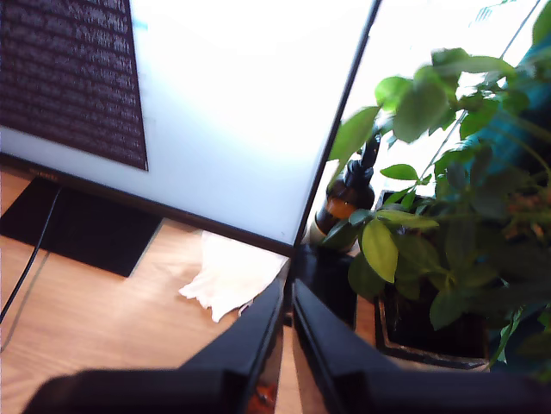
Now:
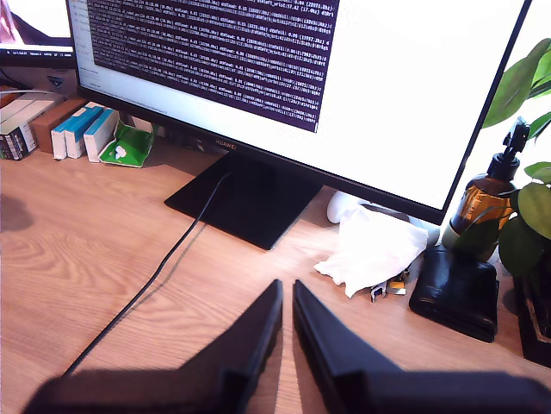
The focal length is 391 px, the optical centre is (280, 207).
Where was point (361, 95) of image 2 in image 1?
[188, 140]
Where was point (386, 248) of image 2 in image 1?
[250, 266]
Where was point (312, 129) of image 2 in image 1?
[142, 167]
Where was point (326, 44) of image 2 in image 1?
[131, 81]
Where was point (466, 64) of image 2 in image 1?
[296, 122]
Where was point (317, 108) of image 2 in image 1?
[140, 146]
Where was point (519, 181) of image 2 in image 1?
[374, 187]
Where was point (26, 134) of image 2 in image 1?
out of view
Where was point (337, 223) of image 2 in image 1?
hidden
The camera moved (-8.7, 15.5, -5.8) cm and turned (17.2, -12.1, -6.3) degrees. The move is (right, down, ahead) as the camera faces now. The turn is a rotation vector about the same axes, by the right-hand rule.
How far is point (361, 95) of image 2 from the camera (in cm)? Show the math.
Match in image 1: (188, 140)
Lens distortion: small
Without the rotation = (188, 140) rotated by (-17.2, 12.1, 6.3) degrees = (274, 254)
Shift in y = 254 − 95 = 159 px
Pixels from centre = 254 − 207 = 47 px
Depth = (focal length × move down − pixels from centre × move ahead) ÷ shift = (391 × 15.5 − 47 × (-5.8)) ÷ 159 = (6060.5 − (-272.6)) ÷ 159 = 6333.1 ÷ 159 = 39.8 cm
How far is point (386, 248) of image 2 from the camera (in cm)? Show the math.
Match in image 1: (250, 266)
Lens distortion: small
Without the rotation = (250, 266) rotated by (-17.2, 12.1, 6.3) degrees = (321, 397)
Shift in y = 397 − 248 = 149 px
Pixels from centre = 397 − 207 = 190 px
Depth = (focal length × move down − pixels from centre × move ahead) ÷ shift = (391 × 15.5 − 190 × (-5.8)) ÷ 149 = (6060.5 − (-1102)) ÷ 149 = 7162.5 ÷ 149 = 48.1 cm
